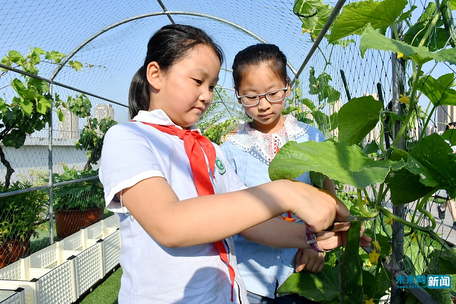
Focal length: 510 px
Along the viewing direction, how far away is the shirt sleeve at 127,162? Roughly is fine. approximately 100 centimetres
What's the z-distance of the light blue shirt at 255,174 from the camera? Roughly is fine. approximately 148 centimetres
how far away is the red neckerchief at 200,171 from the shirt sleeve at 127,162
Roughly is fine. approximately 19 centimetres
